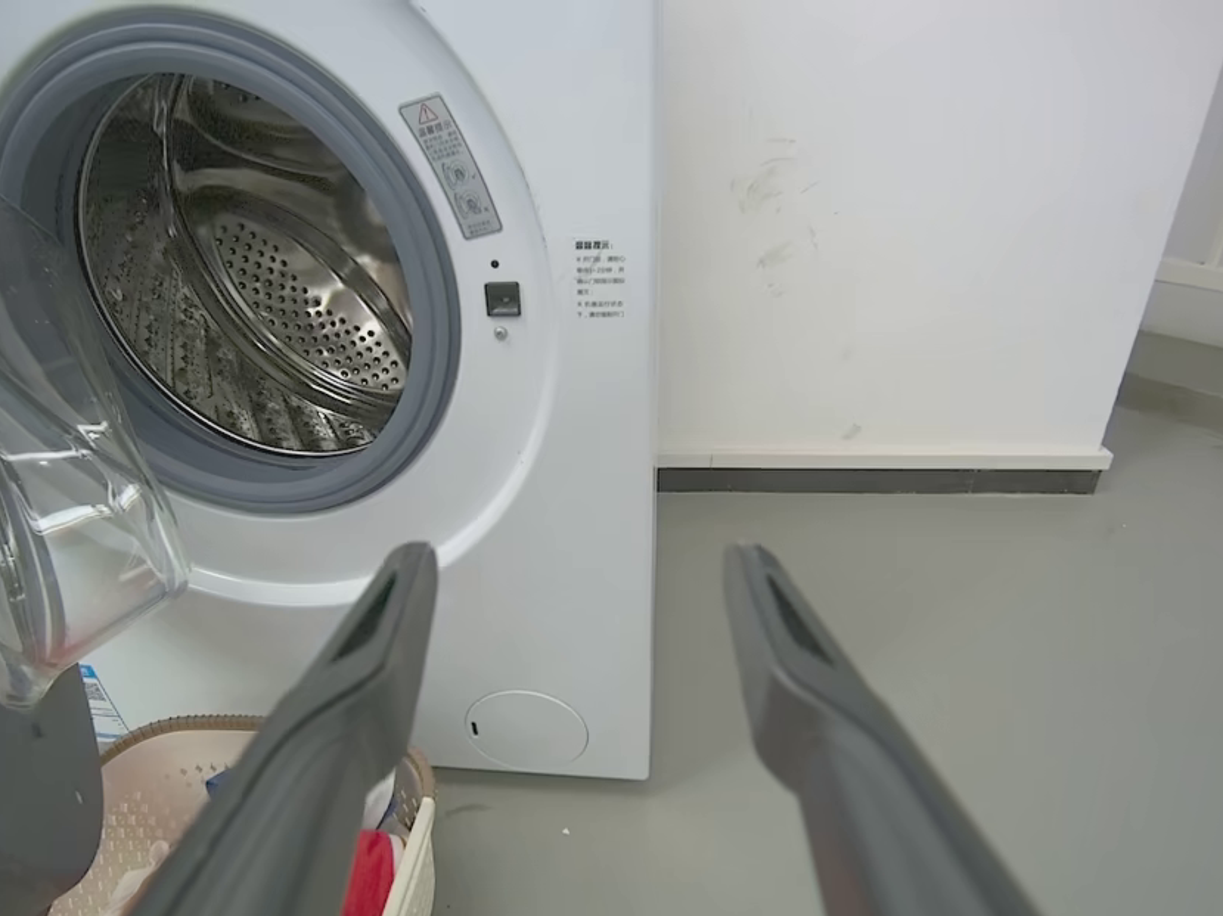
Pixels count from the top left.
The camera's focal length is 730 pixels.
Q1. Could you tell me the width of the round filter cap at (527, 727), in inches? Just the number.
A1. 4.3

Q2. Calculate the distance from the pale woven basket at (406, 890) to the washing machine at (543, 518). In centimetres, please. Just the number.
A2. 26.7

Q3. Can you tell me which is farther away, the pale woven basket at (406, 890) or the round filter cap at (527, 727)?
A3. round filter cap

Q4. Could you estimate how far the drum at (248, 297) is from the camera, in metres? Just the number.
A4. 0.884

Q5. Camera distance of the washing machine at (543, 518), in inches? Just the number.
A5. 21.1

